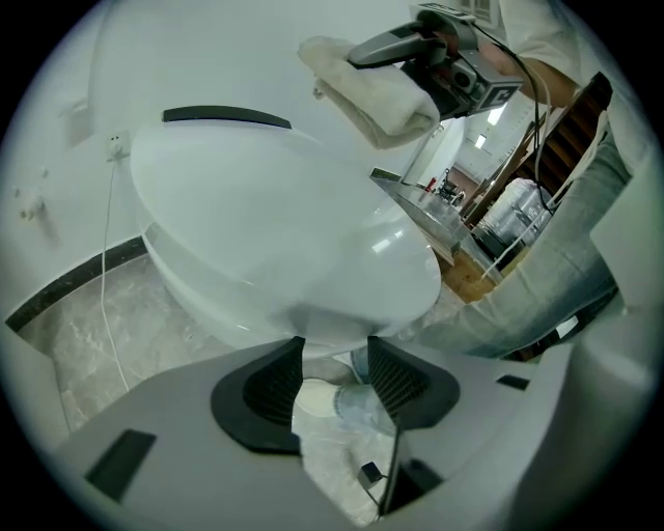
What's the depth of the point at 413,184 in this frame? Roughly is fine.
Its depth is about 238 centimeters.

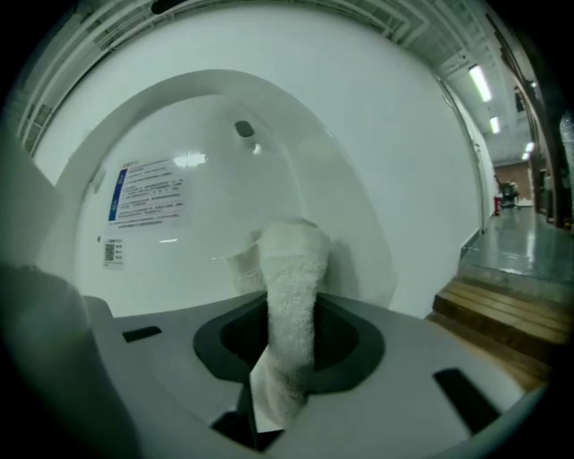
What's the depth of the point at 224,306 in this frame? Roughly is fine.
Its depth is about 7 centimeters.

